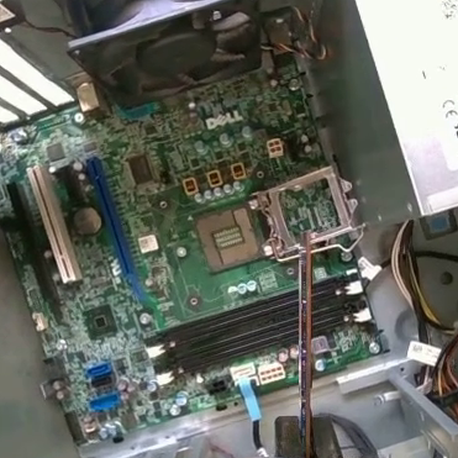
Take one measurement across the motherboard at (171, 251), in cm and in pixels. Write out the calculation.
Physical size ≈ 24.9 cm
Edges: (25, 293), (351, 202)
Size in pixels = √((351 - 25)² + (293 - 202)²) = 338 px
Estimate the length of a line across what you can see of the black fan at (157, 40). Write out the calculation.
Physical size ≈ 9.7 cm
Edges: (70, 49), (259, 30)
Size in pixels = √((259 - 70)² + (49 - 30)²) = 190 px
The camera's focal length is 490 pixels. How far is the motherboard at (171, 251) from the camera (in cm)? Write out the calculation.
Depth = focal length × physical size / size in pixels = 490 × 24.9 / 338 = 36.1 cm
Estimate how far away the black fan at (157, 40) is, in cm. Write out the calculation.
Depth = focal length × physical size / size in pixels = 490 × 9.7 / 190 = 25.0 cm
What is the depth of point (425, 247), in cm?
37.4
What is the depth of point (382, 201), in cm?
27.9
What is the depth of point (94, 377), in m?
0.36
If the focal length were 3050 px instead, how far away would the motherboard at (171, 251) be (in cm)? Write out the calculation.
Depth = focal length × physical size / size in pixels = 3050 × 24.9 / 338 = 224.7 cm
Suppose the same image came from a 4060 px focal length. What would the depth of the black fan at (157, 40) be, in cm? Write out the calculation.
Depth = focal length × physical size / size in pixels = 4060 × 9.7 / 190 = 207.3 cm
